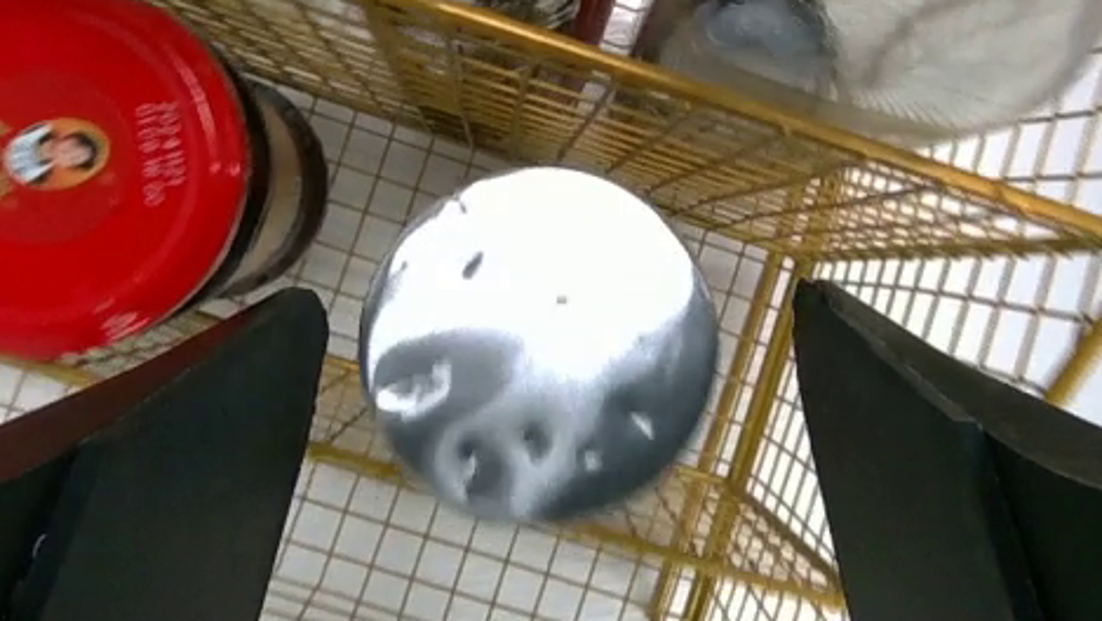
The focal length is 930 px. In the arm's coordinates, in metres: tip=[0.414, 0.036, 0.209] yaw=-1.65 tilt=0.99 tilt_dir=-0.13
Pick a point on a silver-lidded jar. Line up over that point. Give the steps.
Silver-lidded jar: pixel (541, 339)
Going straight down, the gripper lands at: (557, 303)
Error right in the image ≈ -0.003 m
Error up in the image ≈ -0.005 m
Image right, in the arm's axes = (cos(yaw), sin(yaw)) = (cos(-1.65), sin(-1.65)) = (-0.079, -0.997)
Image up, in the arm's axes = (-sin(yaw), cos(yaw)) = (0.997, -0.079)
Move = error right × image right + error up × image up = -0.003 × (-0.079, -0.997) + (-0.005) × (0.997, -0.079) = (-0.005, 0.003) m
Goal = tip + move = (0.414, 0.036) + (-0.005, 0.003) = (0.409, 0.039) m
Length of the move = √((-0.005)² + 0.003²) = 0.006 m
Lined up before the move (within 0.02 m)? 0.006 < 0.02, so yes
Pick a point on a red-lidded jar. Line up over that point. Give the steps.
Red-lidded jar: pixel (59, 175)
Going straight down, the gripper lands at: (557, 303)
Error right in the image ≈ -0.084 m
Error up in the image ≈ 0.022 m
Image right, in the arm's axes = (cos(yaw), sin(yaw)) = (cos(-1.65), sin(-1.65)) = (-0.079, -0.997)
Image up, in the arm's axes = (-sin(yaw), cos(yaw)) = (0.997, -0.079)
Move = error right × image right + error up × image up = -0.084 × (-0.079, -0.997) + 0.022 × (0.997, -0.079) = (0.029, 0.082) m
Goal = tip + move = (0.414, 0.036) + (0.029, 0.082) = (0.443, 0.118) m
Length of the move = √(0.029² + 0.082²) = 0.087 m
Lined up before the move (within 0.02 m)? 0.087 ≥ 0.02, so no
